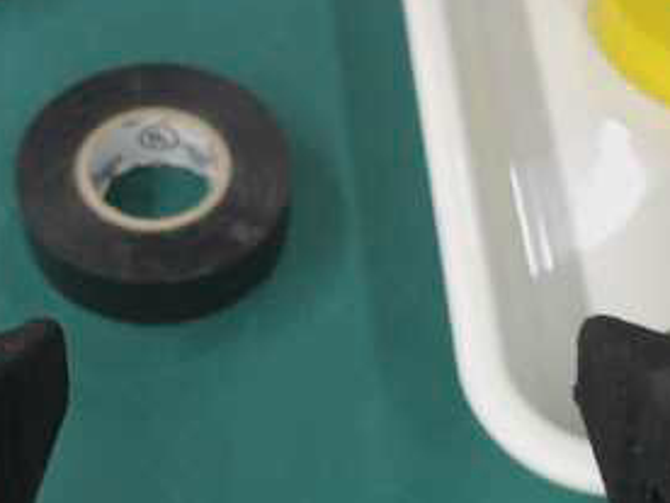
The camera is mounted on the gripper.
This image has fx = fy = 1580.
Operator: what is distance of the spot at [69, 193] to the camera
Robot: 37.1 centimeters.
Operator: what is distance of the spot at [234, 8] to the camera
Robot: 42.9 centimeters.
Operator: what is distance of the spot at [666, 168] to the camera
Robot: 40.3 centimeters.
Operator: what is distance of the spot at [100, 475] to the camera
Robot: 34.9 centimeters.
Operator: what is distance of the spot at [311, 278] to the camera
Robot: 38.1 centimeters.
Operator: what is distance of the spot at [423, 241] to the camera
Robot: 38.9 centimeters.
